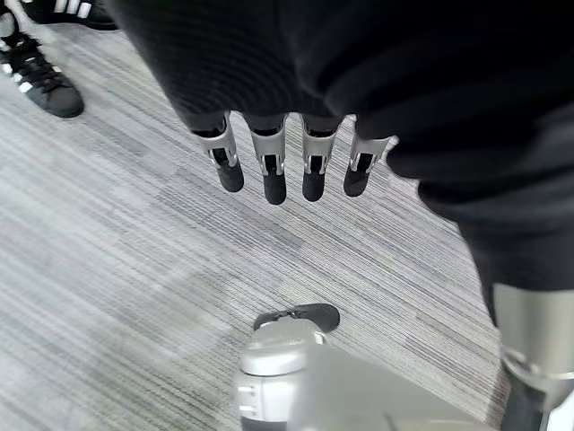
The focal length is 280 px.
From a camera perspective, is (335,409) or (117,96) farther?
(117,96)

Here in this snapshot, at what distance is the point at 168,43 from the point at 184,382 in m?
0.577

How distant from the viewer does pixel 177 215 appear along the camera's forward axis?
1.900 ft

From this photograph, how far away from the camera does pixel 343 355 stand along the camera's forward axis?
0.239 metres

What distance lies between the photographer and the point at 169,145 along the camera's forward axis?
608mm

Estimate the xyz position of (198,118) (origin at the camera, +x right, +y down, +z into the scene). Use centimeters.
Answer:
(-3.2, -3.9, 9.6)

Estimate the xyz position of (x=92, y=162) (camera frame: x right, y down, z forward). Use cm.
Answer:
(-41.1, -14.1, 57.9)

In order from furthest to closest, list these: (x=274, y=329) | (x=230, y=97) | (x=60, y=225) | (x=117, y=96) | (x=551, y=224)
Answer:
(x=117, y=96) → (x=60, y=225) → (x=274, y=329) → (x=230, y=97) → (x=551, y=224)

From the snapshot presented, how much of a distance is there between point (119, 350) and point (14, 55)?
61.2cm

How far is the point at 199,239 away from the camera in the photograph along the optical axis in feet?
1.887

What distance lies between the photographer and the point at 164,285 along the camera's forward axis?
0.548 metres

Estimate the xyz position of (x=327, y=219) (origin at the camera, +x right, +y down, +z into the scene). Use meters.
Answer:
(0.076, -0.027, 0.619)

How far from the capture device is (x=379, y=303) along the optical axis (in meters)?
0.590

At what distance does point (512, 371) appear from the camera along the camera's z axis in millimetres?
85

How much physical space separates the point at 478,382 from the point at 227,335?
518 millimetres

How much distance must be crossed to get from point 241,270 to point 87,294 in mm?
285

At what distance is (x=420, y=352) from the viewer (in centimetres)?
57.6

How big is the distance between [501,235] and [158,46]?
9.1cm

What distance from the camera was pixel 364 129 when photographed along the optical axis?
0.073 metres

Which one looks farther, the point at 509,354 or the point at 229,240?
the point at 229,240

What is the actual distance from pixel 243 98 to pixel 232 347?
21.06 inches

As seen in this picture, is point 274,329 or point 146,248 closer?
point 274,329

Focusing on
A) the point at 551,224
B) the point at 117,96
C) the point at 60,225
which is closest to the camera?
the point at 551,224
